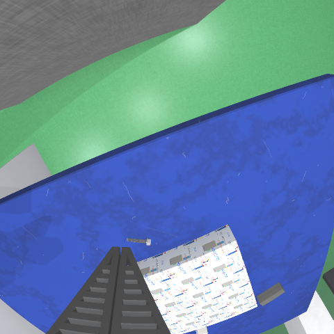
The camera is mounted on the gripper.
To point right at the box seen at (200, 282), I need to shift 0.101 m to the right and 0.217 m down.
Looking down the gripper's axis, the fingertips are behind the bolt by 0.173 m.
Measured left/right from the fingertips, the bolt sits 0.005 m to the right.
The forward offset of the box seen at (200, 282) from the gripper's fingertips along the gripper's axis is 0.144 m.
